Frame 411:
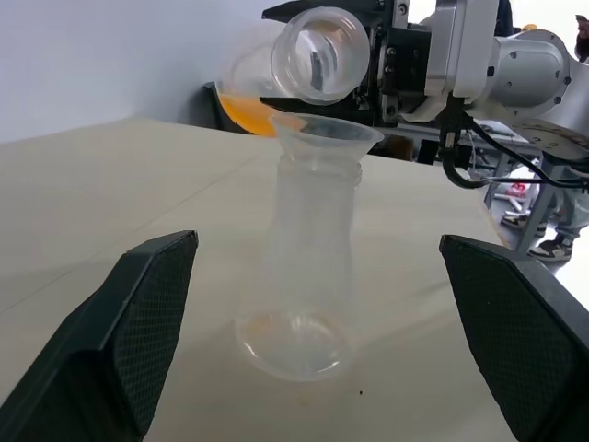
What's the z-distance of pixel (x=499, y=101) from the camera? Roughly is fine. 0.24 m
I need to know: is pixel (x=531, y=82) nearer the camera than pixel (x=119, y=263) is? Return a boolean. false
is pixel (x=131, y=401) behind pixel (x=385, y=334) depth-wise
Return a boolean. false
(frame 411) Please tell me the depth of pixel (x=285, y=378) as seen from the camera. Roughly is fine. 0.23 m
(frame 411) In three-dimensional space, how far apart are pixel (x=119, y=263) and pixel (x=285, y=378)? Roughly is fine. 0.19 m
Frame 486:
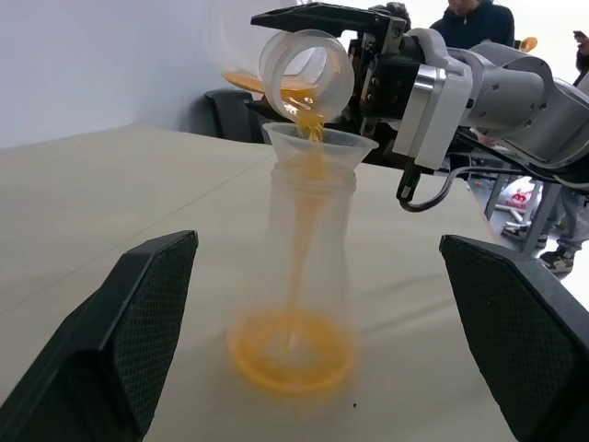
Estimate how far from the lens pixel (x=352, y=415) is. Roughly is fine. 0.22 m
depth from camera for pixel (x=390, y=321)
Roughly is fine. 0.31 m
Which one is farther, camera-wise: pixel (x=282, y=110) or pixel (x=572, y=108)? pixel (x=572, y=108)
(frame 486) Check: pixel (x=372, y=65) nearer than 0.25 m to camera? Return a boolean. true
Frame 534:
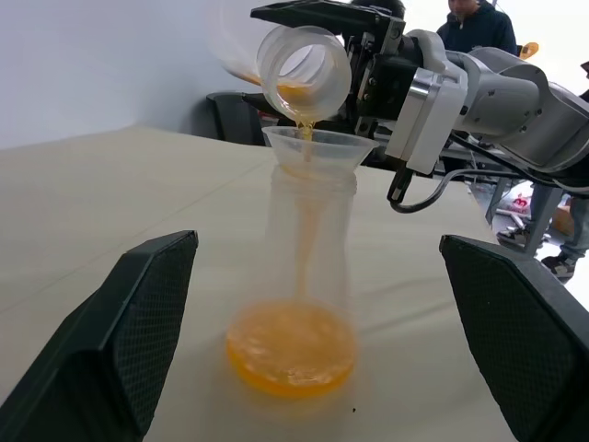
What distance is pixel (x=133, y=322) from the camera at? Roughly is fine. 0.06 m
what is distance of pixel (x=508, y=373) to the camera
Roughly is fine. 0.07 m
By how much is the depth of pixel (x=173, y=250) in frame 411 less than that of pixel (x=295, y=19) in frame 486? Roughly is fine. 0.11 m
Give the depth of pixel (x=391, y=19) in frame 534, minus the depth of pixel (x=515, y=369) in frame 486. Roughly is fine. 0.13 m
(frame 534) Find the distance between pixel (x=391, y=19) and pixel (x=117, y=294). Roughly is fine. 0.20 m
